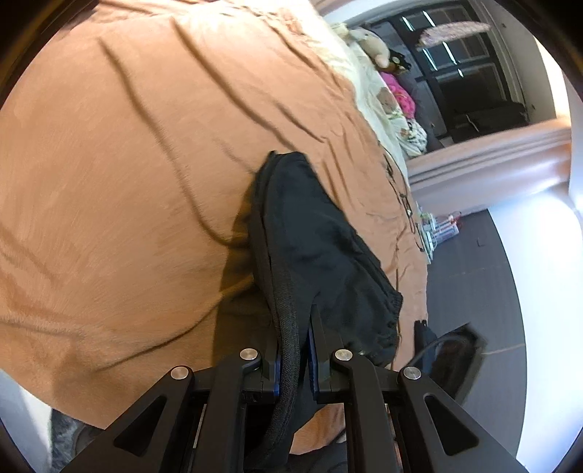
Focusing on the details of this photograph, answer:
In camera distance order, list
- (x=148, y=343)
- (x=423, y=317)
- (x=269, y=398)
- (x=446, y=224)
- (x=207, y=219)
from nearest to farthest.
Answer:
1. (x=269, y=398)
2. (x=148, y=343)
3. (x=207, y=219)
4. (x=423, y=317)
5. (x=446, y=224)

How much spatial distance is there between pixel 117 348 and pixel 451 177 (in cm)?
193.2

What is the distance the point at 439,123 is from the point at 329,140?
2.297 meters

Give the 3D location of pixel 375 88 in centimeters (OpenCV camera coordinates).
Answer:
(53.7, -107.7, 112.3)

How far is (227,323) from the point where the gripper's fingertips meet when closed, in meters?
0.068

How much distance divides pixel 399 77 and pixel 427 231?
49.23 inches

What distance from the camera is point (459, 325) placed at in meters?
1.226

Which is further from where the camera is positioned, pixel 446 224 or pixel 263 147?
pixel 446 224

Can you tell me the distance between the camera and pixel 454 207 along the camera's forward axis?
1526mm

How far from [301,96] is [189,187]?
359mm

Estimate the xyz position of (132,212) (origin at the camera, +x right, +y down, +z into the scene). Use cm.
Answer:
(-11.4, -2.8, 12.8)

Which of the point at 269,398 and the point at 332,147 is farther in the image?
the point at 332,147

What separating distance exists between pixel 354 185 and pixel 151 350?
488 mm

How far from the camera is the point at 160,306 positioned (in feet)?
0.433

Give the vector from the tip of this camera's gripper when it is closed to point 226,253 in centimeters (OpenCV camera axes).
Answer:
(-5.7, -3.4, 5.6)

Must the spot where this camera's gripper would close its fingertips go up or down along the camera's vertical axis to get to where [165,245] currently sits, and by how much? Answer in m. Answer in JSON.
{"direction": "up", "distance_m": 0.040}

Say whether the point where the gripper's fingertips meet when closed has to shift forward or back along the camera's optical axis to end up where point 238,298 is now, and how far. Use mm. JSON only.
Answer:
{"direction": "forward", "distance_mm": 51}

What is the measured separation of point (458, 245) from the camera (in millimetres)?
1549

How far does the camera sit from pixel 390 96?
3.858 ft

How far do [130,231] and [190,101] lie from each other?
0.156 meters

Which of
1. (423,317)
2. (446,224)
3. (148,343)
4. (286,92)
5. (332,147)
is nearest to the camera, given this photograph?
(148,343)

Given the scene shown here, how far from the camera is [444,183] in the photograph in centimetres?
141.5

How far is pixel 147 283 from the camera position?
0.128m

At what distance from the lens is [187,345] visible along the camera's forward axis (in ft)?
0.454

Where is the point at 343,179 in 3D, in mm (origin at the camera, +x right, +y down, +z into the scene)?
(100, -147, 433)

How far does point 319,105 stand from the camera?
43.5 cm

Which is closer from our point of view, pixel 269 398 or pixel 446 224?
pixel 269 398
